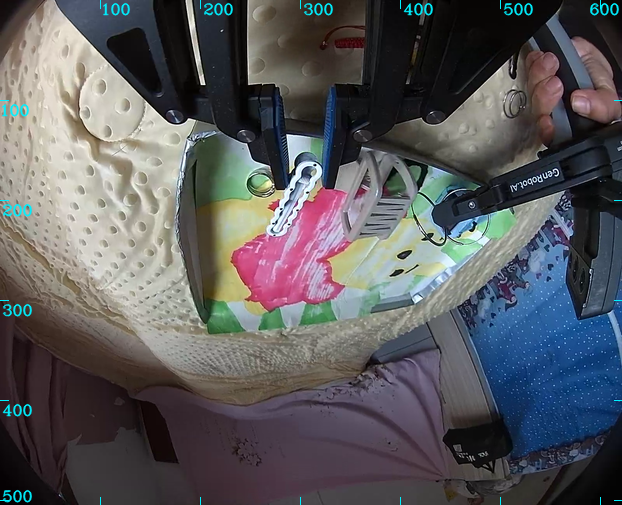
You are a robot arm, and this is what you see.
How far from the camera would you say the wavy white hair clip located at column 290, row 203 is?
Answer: 133 millimetres.
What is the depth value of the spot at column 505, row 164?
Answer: 184 millimetres.
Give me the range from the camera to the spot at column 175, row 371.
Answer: 581 millimetres.
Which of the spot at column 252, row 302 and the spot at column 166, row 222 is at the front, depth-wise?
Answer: The spot at column 166, row 222.
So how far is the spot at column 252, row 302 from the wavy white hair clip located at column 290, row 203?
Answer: 189 millimetres.
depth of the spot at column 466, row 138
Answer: 157 millimetres.
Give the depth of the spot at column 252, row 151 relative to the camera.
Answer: 90 millimetres.
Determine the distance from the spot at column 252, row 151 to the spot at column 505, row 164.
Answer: 259 millimetres.
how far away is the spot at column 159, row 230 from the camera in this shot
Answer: 171 millimetres.
